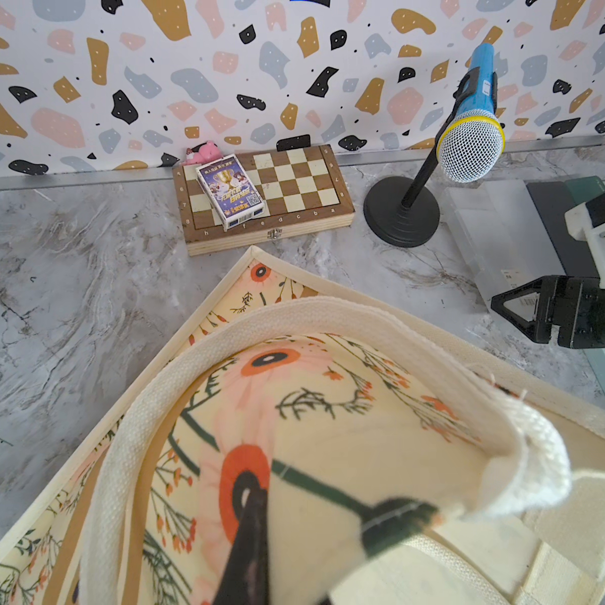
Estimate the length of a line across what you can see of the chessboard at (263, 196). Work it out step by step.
Actual size ≈ 12.8 cm
Edges: (255, 153), (272, 239)
Size in the image = √((272 - 255)² + (239 - 153)²) = 88 px
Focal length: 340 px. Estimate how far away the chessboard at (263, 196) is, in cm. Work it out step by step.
Depth = focal length × actual size / size in the image = 340 × 12.8 / 88 = 49.5 cm
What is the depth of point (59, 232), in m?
0.46
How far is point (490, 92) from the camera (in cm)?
32.1
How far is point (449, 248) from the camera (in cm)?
51.0
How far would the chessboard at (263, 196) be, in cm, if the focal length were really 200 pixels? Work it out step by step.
Depth = focal length × actual size / size in the image = 200 × 12.8 / 88 = 29.1 cm
